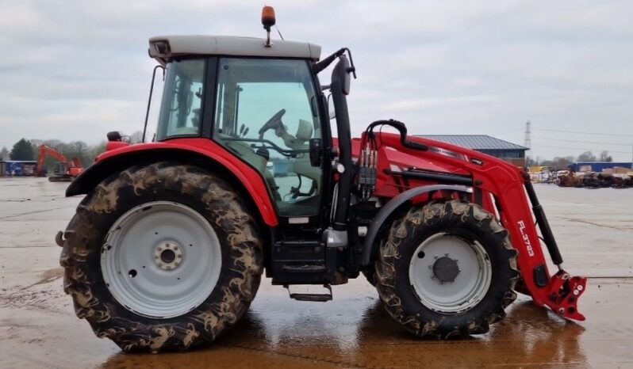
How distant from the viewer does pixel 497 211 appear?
425 cm

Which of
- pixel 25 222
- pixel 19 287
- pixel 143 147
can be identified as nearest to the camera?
pixel 143 147

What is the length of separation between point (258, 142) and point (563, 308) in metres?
2.93

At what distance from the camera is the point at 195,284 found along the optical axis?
3.75 metres

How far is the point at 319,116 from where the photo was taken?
3.91 meters

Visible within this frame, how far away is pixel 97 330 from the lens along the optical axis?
3.52m

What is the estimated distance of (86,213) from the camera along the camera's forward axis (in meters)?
3.52

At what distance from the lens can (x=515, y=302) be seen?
16.0ft

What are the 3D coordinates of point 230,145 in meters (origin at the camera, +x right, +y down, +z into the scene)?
(-0.68, -0.31, 3.84)

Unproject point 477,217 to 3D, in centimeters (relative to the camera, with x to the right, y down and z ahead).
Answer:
(126, 26, 381)

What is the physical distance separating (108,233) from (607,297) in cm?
492

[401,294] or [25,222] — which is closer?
[401,294]

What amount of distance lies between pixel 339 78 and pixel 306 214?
1110 mm

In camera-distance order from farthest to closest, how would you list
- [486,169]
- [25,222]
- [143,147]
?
[25,222], [486,169], [143,147]

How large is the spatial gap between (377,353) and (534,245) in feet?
5.48

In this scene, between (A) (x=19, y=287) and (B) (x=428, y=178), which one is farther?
(A) (x=19, y=287)

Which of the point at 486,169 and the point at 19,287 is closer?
the point at 486,169

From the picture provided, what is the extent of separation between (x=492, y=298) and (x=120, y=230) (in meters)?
2.93

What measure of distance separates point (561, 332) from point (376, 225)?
181cm

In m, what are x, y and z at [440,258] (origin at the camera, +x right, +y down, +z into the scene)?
(1.00, 0.60, 3.93)

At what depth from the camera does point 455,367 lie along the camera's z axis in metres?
3.36

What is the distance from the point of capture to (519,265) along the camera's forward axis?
411 centimetres

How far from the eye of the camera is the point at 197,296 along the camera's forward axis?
370 cm
